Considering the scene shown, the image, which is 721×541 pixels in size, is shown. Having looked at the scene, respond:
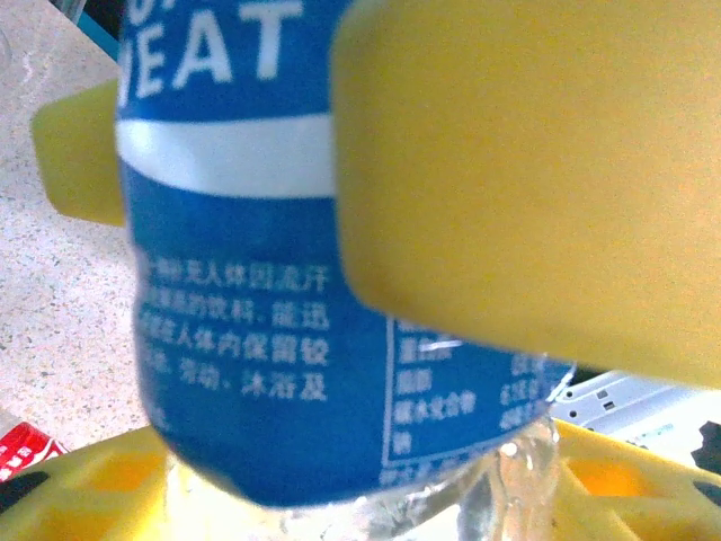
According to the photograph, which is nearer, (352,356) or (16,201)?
(352,356)

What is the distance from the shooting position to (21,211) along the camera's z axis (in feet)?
1.190

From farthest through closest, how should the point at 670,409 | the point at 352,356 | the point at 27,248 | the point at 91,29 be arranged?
the point at 91,29, the point at 670,409, the point at 27,248, the point at 352,356

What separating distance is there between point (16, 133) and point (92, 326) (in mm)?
217

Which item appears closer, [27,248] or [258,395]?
[258,395]

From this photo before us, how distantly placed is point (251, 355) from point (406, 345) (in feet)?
0.061

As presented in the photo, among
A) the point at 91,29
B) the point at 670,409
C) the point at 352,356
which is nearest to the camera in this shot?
the point at 352,356

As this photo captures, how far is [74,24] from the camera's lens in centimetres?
62.2

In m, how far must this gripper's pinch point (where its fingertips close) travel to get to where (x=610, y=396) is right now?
0.369

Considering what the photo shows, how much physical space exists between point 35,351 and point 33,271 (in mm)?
71

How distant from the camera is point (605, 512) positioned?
5.5 cm

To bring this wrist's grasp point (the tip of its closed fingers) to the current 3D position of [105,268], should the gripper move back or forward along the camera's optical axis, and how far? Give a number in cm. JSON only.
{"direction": "forward", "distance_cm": 28.9}

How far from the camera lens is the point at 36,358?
300mm

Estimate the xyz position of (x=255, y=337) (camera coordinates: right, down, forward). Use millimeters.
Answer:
(-13, 8, 52)

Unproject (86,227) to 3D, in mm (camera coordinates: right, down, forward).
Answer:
(-250, -39, 397)

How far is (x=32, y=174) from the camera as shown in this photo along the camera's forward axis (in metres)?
0.393

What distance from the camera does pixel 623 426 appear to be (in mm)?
378

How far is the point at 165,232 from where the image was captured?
55 millimetres

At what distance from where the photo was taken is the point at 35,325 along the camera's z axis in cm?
31.4

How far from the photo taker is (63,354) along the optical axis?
0.314 m

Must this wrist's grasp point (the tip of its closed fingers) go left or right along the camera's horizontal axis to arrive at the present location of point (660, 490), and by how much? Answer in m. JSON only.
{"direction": "right", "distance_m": 0.041}

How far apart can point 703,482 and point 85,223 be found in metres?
0.456

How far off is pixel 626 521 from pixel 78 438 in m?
0.330

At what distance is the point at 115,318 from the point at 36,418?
98mm

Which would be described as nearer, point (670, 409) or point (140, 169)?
point (140, 169)

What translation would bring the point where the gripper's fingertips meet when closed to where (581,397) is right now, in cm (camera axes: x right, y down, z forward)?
(19.6, 7.9, 29.5)

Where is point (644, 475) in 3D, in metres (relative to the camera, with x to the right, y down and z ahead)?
(0.043, 0.031, 0.066)
